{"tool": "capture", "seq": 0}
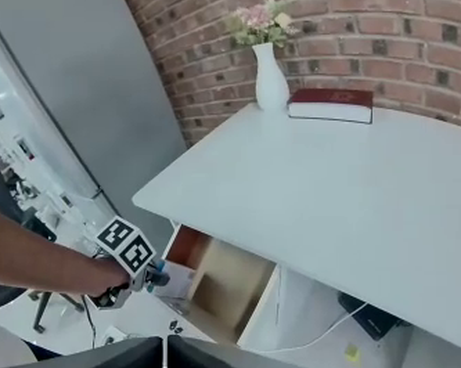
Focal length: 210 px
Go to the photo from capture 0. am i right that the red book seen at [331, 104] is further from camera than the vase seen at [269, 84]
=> no
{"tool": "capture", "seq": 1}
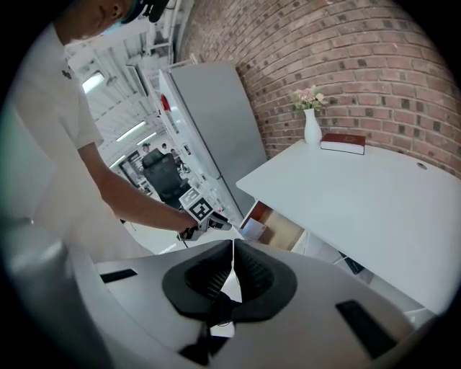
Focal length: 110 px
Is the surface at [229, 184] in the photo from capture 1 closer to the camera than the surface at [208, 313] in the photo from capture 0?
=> no
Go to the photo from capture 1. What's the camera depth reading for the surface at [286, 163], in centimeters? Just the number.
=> 52.2
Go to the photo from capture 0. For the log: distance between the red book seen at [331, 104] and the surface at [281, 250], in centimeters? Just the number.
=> 47.4
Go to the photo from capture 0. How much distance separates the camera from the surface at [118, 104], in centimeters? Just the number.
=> 76.4
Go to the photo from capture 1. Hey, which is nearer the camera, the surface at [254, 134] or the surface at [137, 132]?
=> surface at [254, 134]
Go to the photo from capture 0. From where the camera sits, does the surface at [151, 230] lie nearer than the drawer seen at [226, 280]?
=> no
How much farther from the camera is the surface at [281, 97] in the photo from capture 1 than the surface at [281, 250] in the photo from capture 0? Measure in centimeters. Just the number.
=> 34.8
